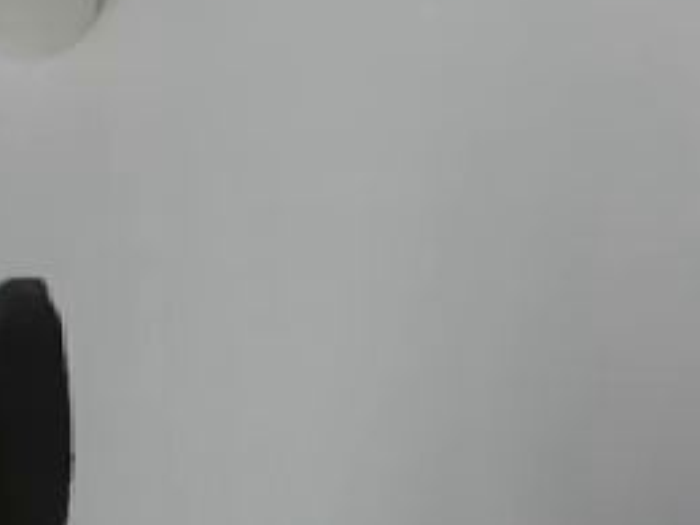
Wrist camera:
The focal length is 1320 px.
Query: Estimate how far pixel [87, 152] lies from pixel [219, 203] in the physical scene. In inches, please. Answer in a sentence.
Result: In the real scene, pixel [219, 203] and pixel [87, 152] are separated by 2.4 in, point to point.
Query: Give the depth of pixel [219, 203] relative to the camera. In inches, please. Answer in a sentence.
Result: The scene depth at pixel [219, 203] is 20.6 in.
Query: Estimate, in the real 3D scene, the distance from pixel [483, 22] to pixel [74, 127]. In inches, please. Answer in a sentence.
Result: Measured in 3D, the distance from pixel [483, 22] to pixel [74, 127] is 7.1 in.
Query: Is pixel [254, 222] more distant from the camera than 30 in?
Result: no
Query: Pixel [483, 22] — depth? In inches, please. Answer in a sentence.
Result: Pixel [483, 22] has a depth from the camera of 22.4 in.
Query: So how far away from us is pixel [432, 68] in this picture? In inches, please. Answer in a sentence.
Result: In this image, the depth of pixel [432, 68] is roughly 21.9 in.
